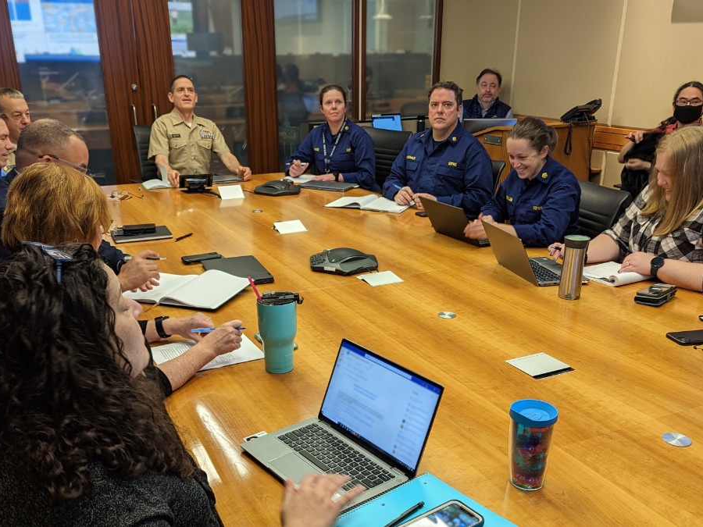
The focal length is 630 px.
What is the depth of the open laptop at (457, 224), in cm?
289.3
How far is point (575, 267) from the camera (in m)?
2.148
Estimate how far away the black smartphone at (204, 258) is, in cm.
260.9
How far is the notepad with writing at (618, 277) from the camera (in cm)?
239.3
